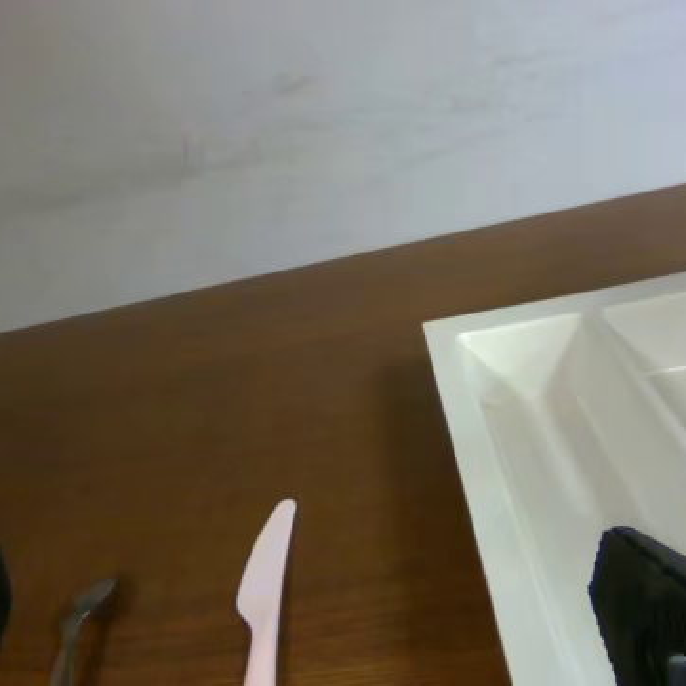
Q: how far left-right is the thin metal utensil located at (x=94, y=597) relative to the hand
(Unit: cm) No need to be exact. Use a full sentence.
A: Taken left-right from the claw, the thin metal utensil located at (x=94, y=597) is located 11 centimetres left.
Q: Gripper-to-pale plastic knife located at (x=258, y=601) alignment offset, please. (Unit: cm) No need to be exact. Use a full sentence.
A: The in-plane displacement between the gripper axis and the pale plastic knife located at (x=258, y=601) amounts to 2 centimetres left and 16 centimetres down.
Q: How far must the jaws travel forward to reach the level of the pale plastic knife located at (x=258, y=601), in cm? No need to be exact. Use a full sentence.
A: In the gripper's forward direction, the gap from the tips to the pale plastic knife located at (x=258, y=601) measures 14 centimetres.
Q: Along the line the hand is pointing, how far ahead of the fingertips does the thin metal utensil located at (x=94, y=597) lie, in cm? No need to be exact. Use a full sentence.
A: Moving straight along its axis, the tool tip reaches the level of the thin metal utensil located at (x=94, y=597) after 15 centimetres.
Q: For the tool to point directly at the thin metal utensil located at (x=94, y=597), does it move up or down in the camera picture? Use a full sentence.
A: To point straight at the thin metal utensil located at (x=94, y=597), the robot's hand shifts in its camera picture down.
